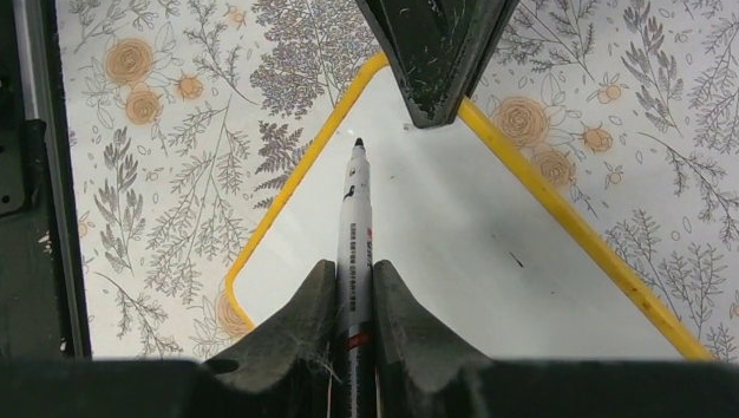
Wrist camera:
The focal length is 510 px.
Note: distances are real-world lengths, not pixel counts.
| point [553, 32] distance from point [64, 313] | 16.3 in |
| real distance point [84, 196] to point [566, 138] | 14.0 in |
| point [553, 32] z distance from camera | 15.1 in |
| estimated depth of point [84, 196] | 14.8 in |
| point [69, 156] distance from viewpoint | 15.1 in |
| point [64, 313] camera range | 14.2 in |
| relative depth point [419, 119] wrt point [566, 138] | -7.2 in |
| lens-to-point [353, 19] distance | 15.4 in |
